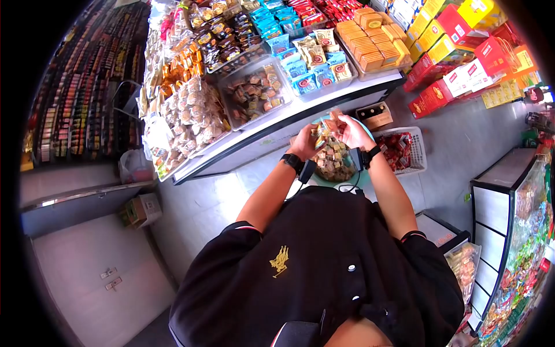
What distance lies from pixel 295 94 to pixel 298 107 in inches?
3.37

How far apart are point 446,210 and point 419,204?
33.9 cm

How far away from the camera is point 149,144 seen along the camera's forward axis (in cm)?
82.5

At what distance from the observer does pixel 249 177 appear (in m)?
1.585

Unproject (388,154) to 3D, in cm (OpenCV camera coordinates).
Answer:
(76.8, -22.2, 130.1)

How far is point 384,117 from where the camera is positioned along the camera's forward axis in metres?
1.078

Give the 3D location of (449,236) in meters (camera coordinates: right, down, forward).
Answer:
(1.108, 0.391, 0.868)

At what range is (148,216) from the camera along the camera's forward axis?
1.916m

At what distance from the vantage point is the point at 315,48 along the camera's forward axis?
0.602 m

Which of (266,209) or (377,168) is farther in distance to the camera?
(377,168)

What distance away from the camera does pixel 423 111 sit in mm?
1131

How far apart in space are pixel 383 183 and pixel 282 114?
0.557 m

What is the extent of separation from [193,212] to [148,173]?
1029 millimetres

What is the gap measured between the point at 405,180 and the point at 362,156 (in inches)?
49.85

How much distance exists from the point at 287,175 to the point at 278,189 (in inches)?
1.95

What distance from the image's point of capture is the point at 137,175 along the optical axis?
1.658 m

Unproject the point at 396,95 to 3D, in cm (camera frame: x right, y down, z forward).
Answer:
(103.3, -87.2, 143.2)

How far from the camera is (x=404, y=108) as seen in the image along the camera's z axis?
1392 mm

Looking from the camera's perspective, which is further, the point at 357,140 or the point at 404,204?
the point at 357,140

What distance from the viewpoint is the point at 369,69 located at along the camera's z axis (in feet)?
2.010
